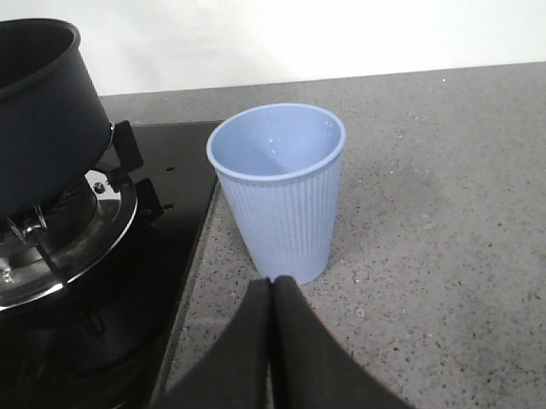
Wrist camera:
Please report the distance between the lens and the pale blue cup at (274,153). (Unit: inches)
about 11.7 inches
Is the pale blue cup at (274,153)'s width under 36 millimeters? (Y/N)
N
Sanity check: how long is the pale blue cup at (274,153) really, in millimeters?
about 118 millimeters
